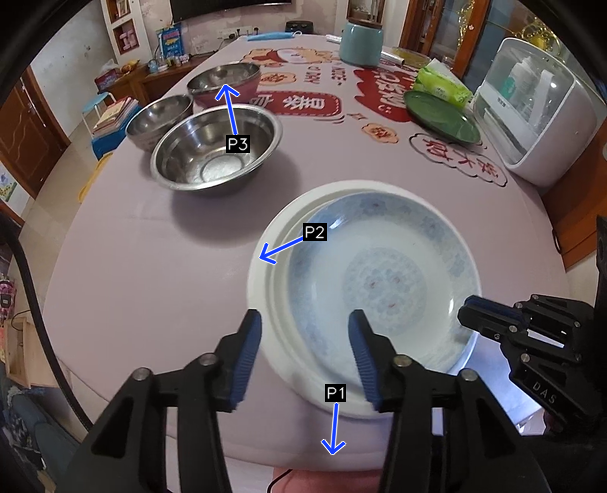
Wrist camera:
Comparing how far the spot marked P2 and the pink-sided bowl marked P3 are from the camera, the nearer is the spot marked P2.
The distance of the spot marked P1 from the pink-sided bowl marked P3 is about 438 millimetres.
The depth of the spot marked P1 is 145 millimetres.
